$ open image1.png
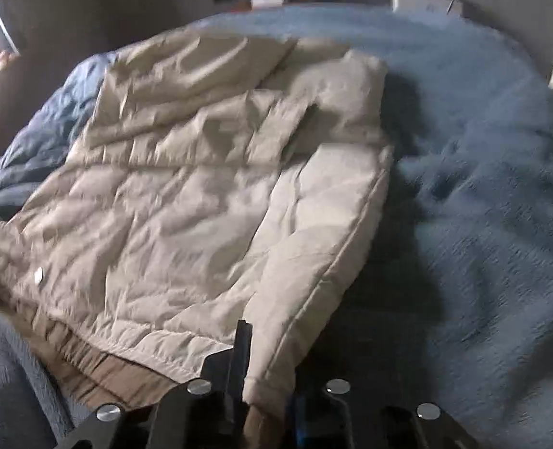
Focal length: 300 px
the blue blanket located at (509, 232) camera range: 0.162 metres
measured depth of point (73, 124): 0.573 metres
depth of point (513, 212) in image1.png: 0.174 metres
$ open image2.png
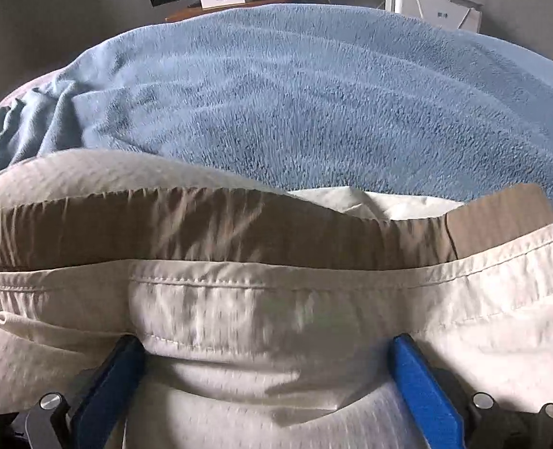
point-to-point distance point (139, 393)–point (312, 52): 0.291 metres
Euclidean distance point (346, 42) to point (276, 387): 0.295 metres
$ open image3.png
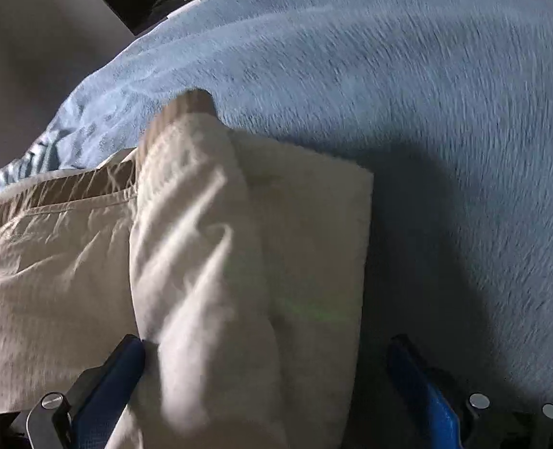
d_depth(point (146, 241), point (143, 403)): 0.024 metres
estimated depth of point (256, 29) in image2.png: 0.275 metres
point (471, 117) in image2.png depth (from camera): 0.175 metres
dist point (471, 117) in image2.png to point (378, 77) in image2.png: 0.083 metres
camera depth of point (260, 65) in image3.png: 0.180 metres
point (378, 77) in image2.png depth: 0.217 metres
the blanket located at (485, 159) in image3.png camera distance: 0.106 metres
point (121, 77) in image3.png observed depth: 0.364 metres
